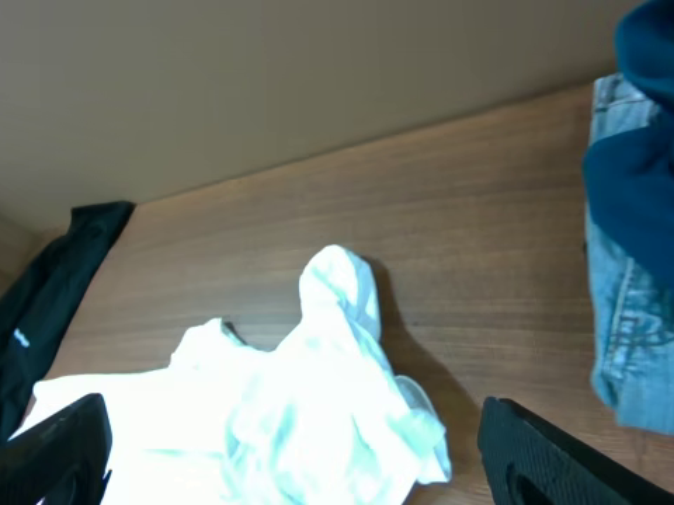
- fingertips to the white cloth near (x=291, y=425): 28.0 centimetres
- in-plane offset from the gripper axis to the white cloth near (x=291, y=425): 1.2 centimetres to the left and 20.1 centimetres down
